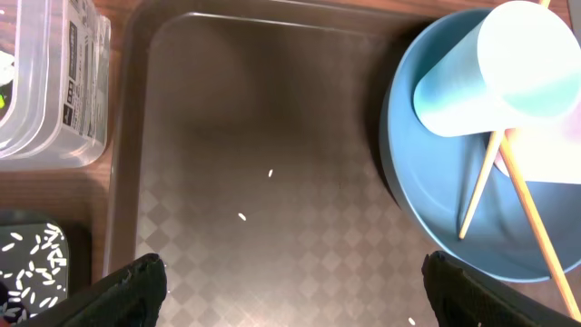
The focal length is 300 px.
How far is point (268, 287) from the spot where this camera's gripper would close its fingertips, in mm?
128

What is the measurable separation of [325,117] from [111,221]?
6.59 inches

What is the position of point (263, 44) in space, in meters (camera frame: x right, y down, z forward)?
(-0.023, -0.096, 0.235)

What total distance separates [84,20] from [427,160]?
26.0cm

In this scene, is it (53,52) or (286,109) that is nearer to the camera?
(53,52)

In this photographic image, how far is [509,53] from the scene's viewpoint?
0.20 m

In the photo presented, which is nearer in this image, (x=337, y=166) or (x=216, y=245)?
(x=216, y=245)

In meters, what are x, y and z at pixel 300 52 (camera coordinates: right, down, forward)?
(0.006, -0.091, 0.240)

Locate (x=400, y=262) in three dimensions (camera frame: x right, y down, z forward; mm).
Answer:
(85, 78, 231)

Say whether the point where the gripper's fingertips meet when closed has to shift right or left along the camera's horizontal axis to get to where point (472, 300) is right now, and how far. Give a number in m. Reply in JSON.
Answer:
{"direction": "right", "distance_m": 0.044}

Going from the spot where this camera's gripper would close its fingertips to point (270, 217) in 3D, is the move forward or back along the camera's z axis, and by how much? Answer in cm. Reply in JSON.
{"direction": "forward", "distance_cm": 12.2}

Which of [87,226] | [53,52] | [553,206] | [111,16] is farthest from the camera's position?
[553,206]

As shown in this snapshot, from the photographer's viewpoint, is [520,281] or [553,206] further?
[553,206]

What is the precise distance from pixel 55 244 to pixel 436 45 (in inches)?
11.81

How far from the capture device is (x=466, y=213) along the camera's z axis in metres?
0.24

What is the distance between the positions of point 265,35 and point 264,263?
0.18m

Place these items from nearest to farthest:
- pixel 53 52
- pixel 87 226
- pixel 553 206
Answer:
1. pixel 53 52
2. pixel 87 226
3. pixel 553 206

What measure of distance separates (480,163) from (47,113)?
0.30 meters

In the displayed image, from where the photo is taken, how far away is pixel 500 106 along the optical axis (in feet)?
0.56

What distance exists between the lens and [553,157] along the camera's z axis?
0.20m

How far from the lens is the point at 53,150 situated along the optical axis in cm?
15.3

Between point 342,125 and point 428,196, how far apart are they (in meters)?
0.09

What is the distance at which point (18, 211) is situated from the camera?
18.7 cm

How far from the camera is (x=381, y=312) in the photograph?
223mm

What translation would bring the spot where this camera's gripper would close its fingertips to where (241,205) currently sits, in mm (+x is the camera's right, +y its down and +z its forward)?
(-36, -4, 119)

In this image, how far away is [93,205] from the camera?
196 millimetres

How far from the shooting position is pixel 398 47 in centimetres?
25.9
